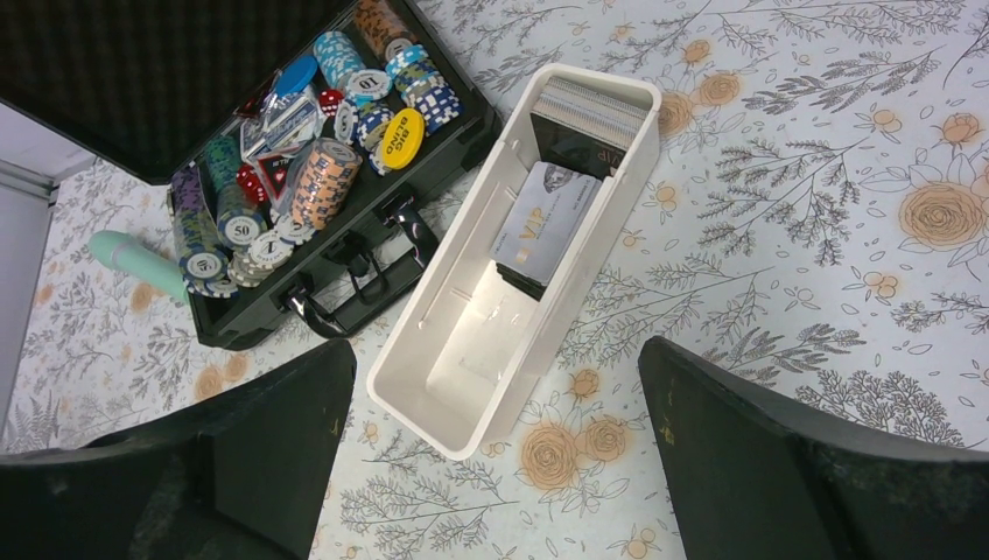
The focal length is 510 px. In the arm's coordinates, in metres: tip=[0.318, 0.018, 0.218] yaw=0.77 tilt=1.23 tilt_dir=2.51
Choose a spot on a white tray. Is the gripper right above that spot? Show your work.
White tray: pixel (475, 338)
Where the gripper would land: (635, 404)
Offset right in the picture ≈ -0.117 m
Offset up in the picture ≈ 0.053 m
Picture right, in the arm's axes = (cos(yaw), sin(yaw)) = (cos(0.77), sin(0.77)) = (0.718, 0.696)
Picture up, in the arm's axes = (-sin(yaw), cos(yaw)) = (-0.696, 0.718)
Move = offset right × picture right + offset up × picture up = -0.117 × (0.718, 0.696) + 0.053 × (-0.696, 0.718) = (-0.121, -0.043) m
New position = tip + move = (0.318, 0.018) + (-0.121, -0.043) = (0.197, -0.025) m
Length of the move = √((-0.121)² + (-0.043)²) = 0.128 m
Lined up (within 0.02 m)? 0.128 ≥ 0.02, so no
